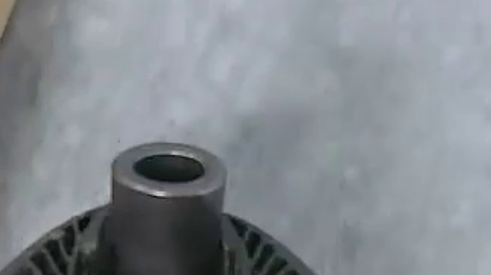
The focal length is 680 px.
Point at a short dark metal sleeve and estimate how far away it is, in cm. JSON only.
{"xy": [164, 221], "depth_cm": 10.9}
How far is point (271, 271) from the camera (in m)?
0.11
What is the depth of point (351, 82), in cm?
22.2
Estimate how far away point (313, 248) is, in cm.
19.9
